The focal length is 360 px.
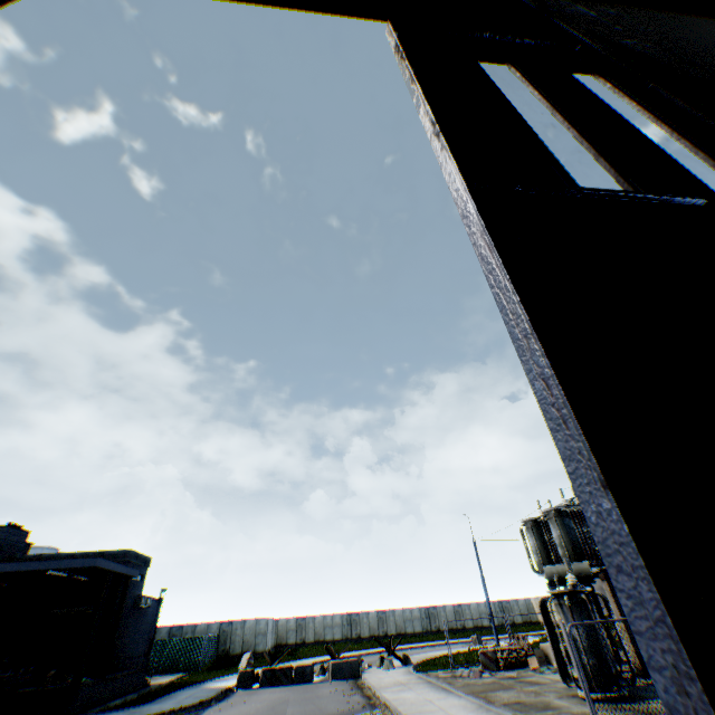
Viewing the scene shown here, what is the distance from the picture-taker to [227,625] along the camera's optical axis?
122 feet

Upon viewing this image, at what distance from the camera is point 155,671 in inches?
1174

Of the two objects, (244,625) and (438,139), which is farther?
(244,625)

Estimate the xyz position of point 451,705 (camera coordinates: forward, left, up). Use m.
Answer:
(12.08, -3.19, -11.76)

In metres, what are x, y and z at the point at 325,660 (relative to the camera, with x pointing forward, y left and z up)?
(30.70, 2.73, -26.05)

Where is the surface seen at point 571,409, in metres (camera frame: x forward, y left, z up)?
(1.77, -1.06, -0.26)

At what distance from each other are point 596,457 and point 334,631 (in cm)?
5856

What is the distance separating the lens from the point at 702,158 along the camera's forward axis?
4344mm

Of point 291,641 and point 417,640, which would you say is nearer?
point 417,640

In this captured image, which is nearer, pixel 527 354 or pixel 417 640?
pixel 527 354

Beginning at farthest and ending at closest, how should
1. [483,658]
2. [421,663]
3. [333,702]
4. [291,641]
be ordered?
1. [291,641]
2. [421,663]
3. [483,658]
4. [333,702]

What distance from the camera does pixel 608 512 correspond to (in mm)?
1547

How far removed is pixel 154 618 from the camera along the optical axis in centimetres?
2605

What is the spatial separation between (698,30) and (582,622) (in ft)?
38.3

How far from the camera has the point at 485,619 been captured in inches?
1976

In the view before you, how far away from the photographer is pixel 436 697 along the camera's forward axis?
43.9 ft

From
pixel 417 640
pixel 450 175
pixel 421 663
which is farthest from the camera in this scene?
pixel 417 640

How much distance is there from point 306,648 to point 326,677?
24.0 meters

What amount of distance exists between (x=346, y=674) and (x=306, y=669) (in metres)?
2.41

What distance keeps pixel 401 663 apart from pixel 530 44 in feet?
101

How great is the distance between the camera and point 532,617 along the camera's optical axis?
50969 mm

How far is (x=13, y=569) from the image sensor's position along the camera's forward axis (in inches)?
675

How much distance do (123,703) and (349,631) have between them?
121 feet
